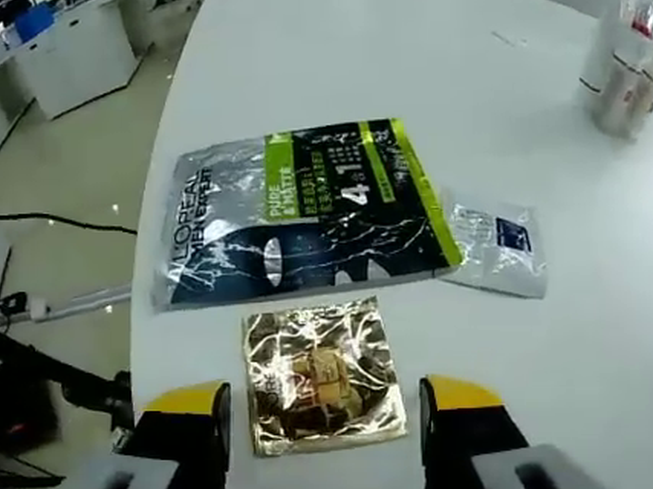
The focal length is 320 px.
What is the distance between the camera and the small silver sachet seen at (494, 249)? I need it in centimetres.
The range from the camera to the small silver sachet seen at (494, 249) is 15.7 centimetres.

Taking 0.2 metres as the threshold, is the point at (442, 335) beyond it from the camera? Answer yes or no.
no

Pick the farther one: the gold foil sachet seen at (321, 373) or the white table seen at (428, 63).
Of the gold foil sachet seen at (321, 373) and the white table seen at (428, 63), the one with the larger depth is the white table.

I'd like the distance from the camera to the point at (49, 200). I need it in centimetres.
The point at (49, 200) is at a depth of 126.2 centimetres.

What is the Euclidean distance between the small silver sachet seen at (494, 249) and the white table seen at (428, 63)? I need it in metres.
The 3D distance between the small silver sachet seen at (494, 249) and the white table seen at (428, 63) comes to 0.225 metres.

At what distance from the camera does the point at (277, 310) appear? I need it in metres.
The distance from the camera to the point at (277, 310) is 0.146 metres.

